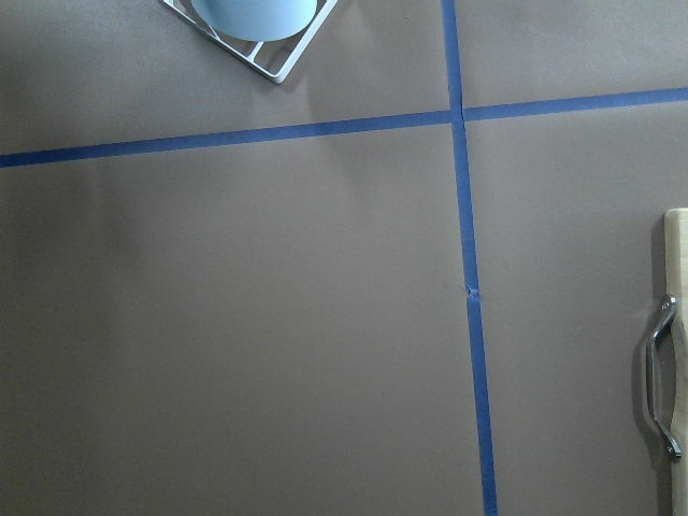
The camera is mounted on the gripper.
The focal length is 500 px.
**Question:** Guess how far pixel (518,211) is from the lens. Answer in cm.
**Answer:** 37.4 cm

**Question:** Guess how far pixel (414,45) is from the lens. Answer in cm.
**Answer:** 37.9 cm

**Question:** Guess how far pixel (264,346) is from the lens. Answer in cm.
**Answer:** 38.7 cm

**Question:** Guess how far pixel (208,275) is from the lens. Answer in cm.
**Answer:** 39.1 cm

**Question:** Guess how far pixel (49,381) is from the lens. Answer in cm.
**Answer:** 39.9 cm

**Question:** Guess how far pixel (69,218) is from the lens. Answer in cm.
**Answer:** 39.8 cm

